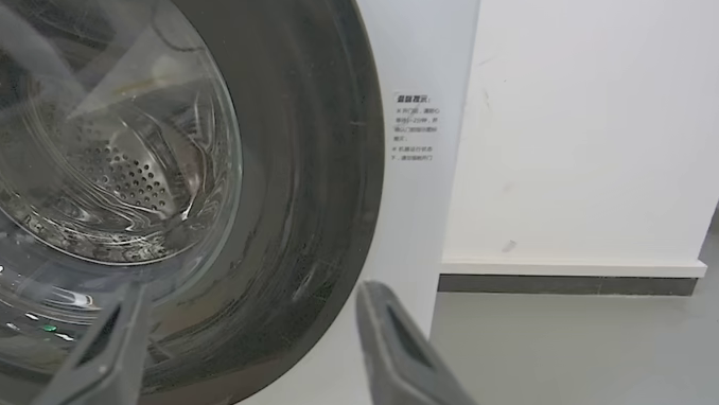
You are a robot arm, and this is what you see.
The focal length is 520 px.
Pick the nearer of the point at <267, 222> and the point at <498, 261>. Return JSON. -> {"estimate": "point at <267, 222>"}
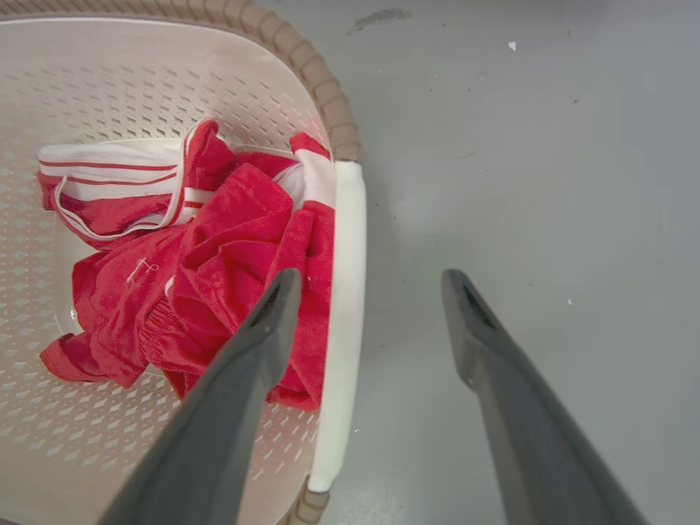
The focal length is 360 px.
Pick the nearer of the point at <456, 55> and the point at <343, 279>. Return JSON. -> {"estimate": "point at <343, 279>"}
